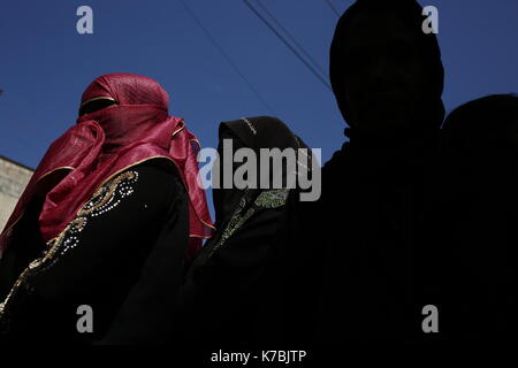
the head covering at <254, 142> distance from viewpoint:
197 cm
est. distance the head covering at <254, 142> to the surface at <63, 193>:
53 cm
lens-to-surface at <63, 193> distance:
186 cm
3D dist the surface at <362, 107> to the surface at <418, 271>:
39 cm
